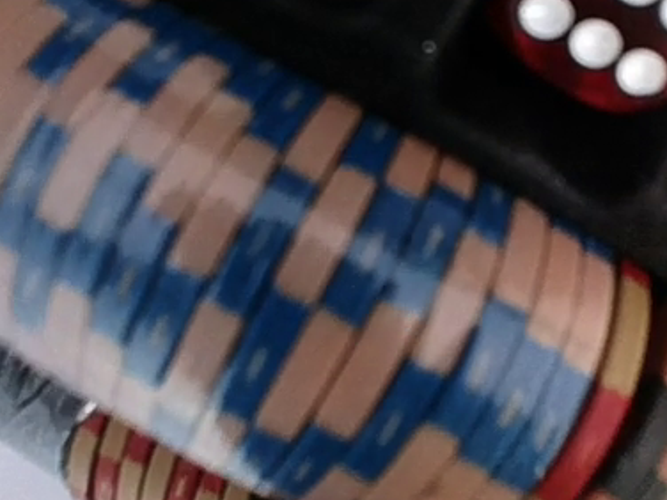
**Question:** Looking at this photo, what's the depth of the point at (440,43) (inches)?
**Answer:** Approx. 1.6 in

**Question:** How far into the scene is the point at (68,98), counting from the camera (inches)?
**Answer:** Approx. 1.6 in

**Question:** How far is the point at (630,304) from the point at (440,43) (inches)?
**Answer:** Approx. 1.0 in

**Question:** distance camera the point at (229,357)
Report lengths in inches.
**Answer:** Approx. 1.6 in

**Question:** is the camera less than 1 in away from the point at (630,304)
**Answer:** No

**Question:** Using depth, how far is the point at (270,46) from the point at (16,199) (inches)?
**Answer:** Approx. 0.9 in

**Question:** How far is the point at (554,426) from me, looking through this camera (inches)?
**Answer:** Approx. 1.6 in

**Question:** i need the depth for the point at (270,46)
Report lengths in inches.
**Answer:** Approx. 1.8 in

